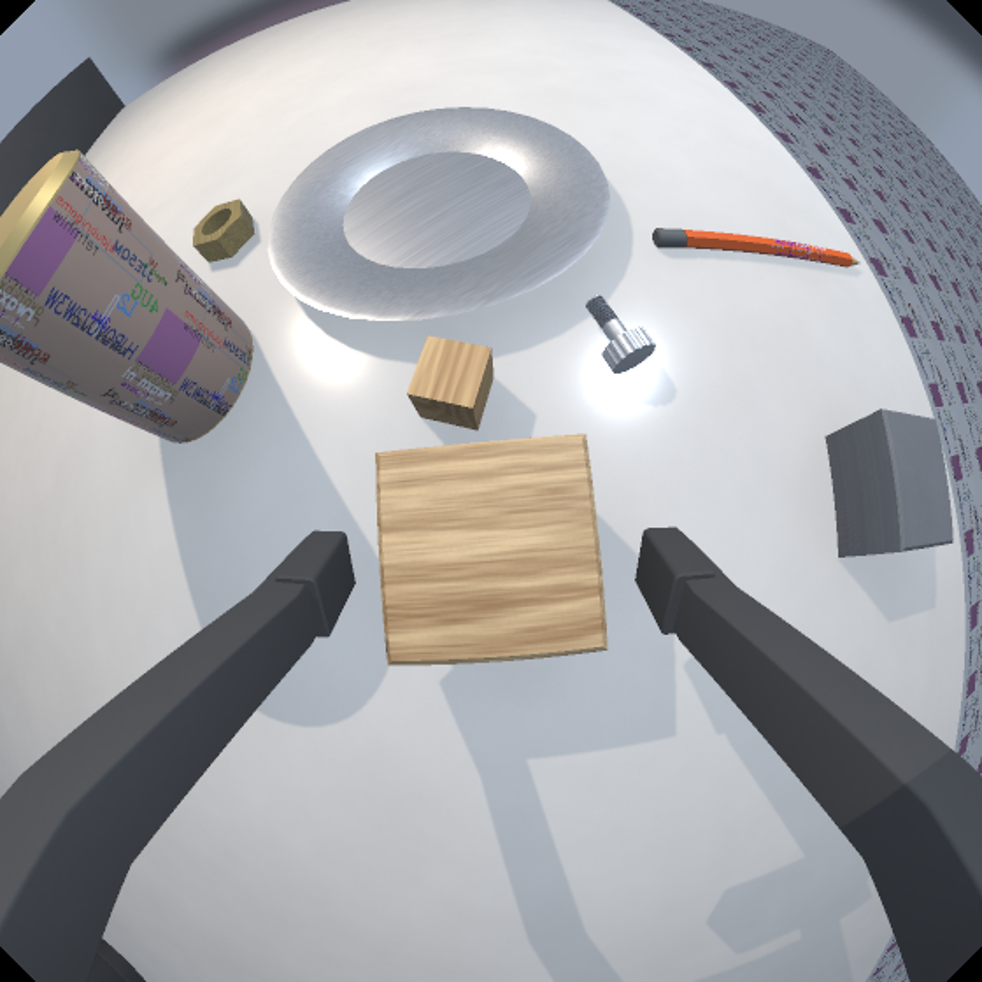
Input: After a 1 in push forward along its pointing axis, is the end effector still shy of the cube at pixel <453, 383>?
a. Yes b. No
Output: a
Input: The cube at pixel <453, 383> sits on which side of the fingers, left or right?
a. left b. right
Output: a
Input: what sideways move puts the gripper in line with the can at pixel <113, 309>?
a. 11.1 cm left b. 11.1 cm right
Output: a
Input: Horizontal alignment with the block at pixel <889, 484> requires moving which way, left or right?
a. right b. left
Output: a
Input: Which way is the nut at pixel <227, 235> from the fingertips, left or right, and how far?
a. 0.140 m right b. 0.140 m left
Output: b
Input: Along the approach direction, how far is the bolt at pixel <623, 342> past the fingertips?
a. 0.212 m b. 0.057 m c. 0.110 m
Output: b
